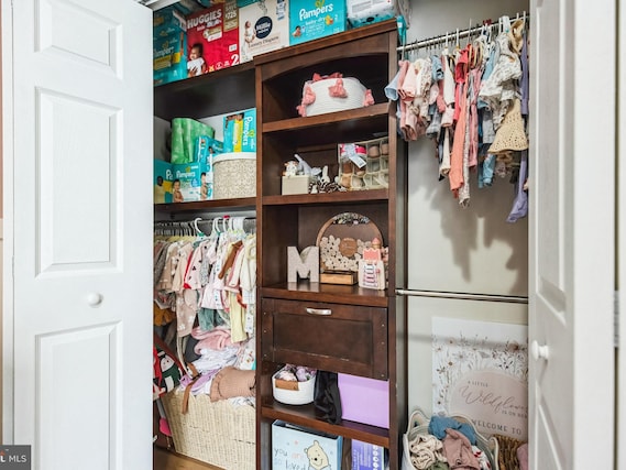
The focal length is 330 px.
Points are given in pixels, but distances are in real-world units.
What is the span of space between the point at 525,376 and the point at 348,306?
2.72 ft

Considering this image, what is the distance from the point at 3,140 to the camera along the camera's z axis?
104 cm

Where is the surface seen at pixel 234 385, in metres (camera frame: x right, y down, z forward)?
(-0.41, 0.79, 1.73)

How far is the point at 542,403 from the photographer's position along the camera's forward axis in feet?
2.33

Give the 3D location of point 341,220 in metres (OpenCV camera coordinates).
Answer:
(0.15, -0.07, 1.73)

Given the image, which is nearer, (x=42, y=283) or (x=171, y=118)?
(x=42, y=283)

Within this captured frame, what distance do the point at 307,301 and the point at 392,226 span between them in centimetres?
48

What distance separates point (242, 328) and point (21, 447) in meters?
0.91

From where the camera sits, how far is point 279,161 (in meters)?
1.68

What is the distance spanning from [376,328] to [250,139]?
1132 millimetres

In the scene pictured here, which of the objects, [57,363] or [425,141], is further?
[425,141]

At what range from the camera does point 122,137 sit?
1.32 meters

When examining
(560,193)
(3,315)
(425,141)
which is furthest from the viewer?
(425,141)

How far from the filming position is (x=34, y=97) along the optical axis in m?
1.08

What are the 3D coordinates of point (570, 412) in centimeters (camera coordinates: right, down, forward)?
(35, 24, 46)

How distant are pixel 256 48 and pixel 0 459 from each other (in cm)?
182

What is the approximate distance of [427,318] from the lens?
1619 millimetres

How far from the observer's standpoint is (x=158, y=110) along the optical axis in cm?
204

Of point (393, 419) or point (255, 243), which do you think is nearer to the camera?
point (393, 419)

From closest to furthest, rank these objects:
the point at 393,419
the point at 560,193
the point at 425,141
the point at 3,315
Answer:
the point at 560,193 < the point at 3,315 < the point at 393,419 < the point at 425,141

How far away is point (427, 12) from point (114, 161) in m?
1.55

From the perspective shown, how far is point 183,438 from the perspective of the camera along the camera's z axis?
1.84 meters

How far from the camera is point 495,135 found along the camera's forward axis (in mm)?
1120
